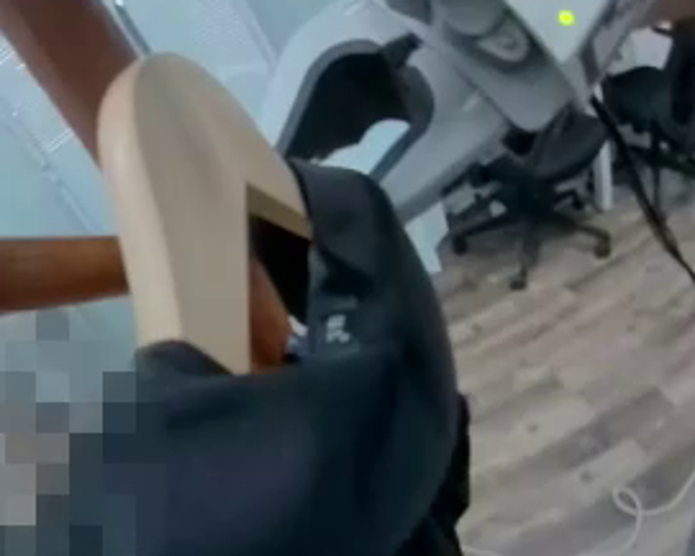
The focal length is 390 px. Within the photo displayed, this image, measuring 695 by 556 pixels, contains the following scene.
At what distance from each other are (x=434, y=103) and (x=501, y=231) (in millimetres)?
1979

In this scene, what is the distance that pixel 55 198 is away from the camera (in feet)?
4.901

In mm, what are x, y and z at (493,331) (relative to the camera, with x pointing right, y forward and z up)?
(545, 1528, -182)

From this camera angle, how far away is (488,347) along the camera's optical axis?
4.839 ft

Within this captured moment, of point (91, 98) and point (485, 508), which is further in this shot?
point (485, 508)

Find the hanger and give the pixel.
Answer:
(191, 219)

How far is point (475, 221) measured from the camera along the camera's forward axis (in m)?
2.003

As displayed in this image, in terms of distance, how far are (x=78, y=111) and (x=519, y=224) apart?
214.0 cm

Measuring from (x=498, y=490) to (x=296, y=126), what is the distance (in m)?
1.149

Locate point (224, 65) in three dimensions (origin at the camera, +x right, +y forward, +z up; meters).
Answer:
(-0.466, 1.641, 0.969)

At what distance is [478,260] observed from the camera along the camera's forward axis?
6.255 feet

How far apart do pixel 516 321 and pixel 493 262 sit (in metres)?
0.391

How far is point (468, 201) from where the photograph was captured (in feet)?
7.287

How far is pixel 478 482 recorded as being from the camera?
106.9cm

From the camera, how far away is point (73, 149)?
1.464 meters

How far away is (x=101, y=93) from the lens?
10.1cm
